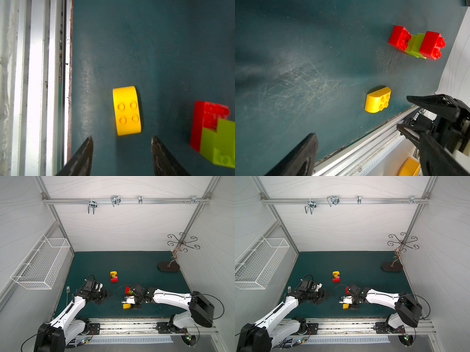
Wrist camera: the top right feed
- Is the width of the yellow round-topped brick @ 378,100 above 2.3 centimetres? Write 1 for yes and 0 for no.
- 1
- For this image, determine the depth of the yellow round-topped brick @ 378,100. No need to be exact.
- 9 inches
